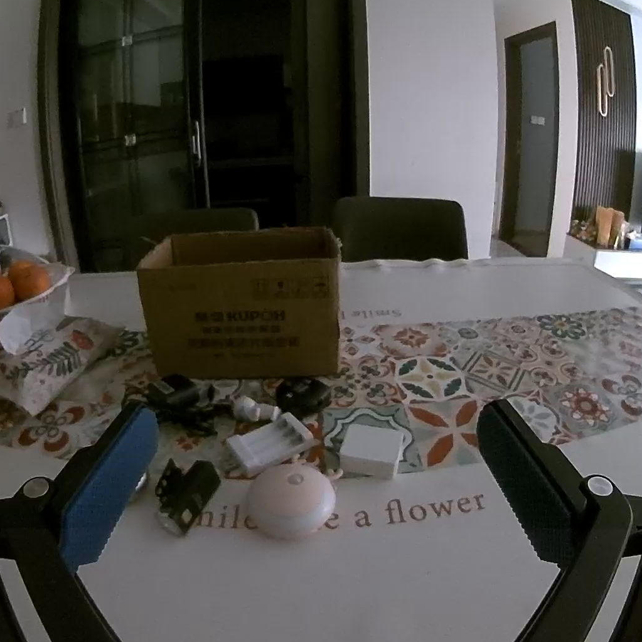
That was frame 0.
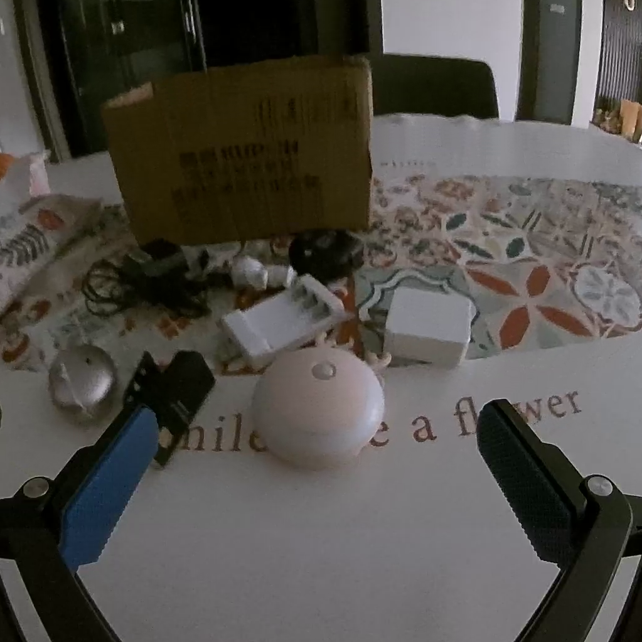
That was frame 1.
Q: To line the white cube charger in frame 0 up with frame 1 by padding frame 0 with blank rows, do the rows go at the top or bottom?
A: bottom
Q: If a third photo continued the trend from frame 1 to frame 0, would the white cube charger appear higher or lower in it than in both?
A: lower
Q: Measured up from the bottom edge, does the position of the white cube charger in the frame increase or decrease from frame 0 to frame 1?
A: increase
